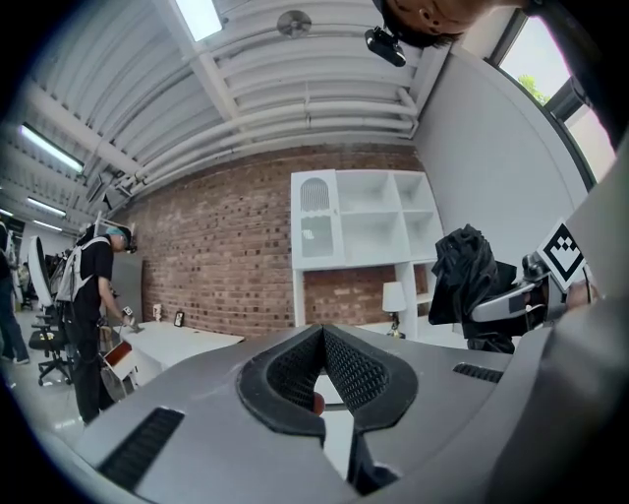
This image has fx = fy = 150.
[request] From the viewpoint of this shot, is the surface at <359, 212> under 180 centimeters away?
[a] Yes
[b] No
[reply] [a] Yes
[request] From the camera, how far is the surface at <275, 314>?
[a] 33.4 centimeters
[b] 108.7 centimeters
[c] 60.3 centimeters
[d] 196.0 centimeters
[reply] [b] 108.7 centimeters
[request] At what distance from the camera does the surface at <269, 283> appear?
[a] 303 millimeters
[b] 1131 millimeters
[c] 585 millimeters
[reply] [b] 1131 millimeters
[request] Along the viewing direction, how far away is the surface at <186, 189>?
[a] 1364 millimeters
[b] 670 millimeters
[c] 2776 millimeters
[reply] [a] 1364 millimeters
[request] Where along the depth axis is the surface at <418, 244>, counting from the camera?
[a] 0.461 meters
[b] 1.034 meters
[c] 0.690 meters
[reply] [b] 1.034 meters
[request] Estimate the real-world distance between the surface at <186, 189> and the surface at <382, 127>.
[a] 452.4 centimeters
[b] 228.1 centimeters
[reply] [b] 228.1 centimeters
